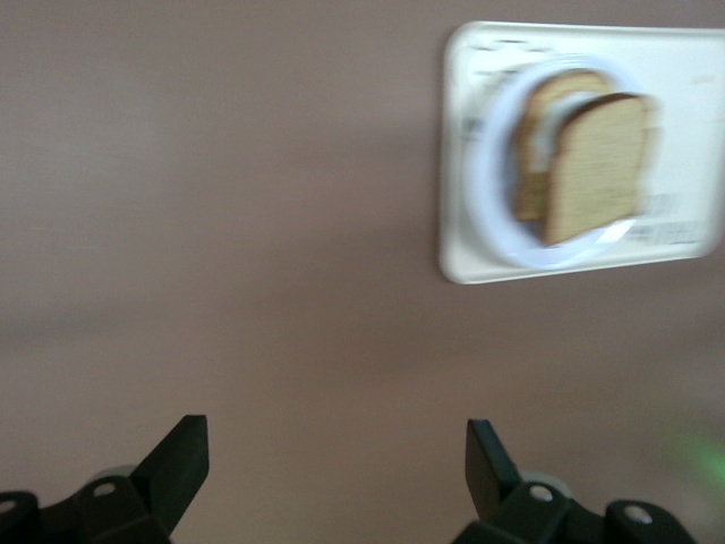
<question>how far is it the tray @ 680,67 to the plate @ 488,181</question>
<answer>26.5 centimetres</answer>
<question>how far is it the surface at 135,461 to the surface at 66,17</question>
<answer>41.9 centimetres</answer>
<question>how far is it the surface at 341,290 to the surface at 321,494</question>
<answer>26.4 centimetres</answer>
